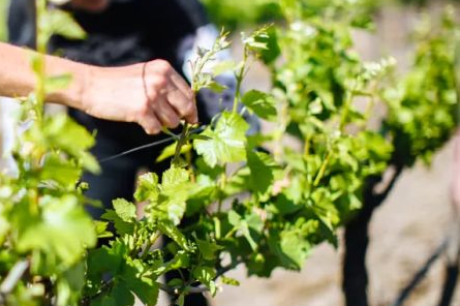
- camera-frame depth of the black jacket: 2.77 m
